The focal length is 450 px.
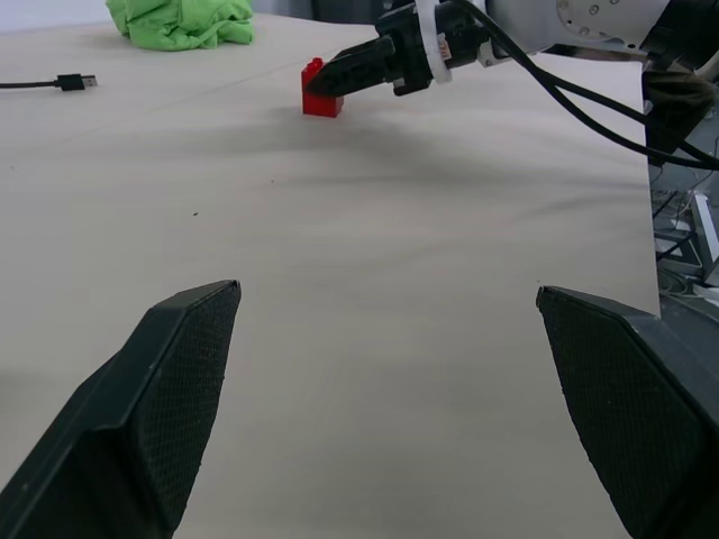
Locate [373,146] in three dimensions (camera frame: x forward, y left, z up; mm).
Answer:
(322, -10, 91)

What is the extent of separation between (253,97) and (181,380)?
1.293 feet

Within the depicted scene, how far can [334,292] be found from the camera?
0.194 meters

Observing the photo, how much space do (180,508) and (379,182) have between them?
23.7 cm

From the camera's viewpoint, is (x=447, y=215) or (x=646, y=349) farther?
(x=447, y=215)

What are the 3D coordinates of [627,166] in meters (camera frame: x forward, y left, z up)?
(0.311, -0.190, 0.074)

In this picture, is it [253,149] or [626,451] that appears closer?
[626,451]

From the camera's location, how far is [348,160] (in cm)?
30.6

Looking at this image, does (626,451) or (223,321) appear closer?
(626,451)

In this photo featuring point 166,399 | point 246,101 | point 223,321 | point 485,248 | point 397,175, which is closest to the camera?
point 166,399

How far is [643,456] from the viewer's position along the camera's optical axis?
0.067 m

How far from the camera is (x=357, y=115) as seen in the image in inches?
14.65

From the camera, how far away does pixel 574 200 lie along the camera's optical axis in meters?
0.274

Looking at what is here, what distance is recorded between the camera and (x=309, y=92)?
14.53 inches

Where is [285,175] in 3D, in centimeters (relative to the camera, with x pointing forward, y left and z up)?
(28.9, 4.8, 6.2)

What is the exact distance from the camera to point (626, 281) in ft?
0.695

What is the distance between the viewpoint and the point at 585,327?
0.258 feet

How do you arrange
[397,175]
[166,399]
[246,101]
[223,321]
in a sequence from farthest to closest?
[246,101] → [397,175] → [223,321] → [166,399]

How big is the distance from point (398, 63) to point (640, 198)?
194 mm

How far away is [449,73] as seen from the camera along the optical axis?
33.1 centimetres

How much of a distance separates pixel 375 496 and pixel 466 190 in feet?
0.675

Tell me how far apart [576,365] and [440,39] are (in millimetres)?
292
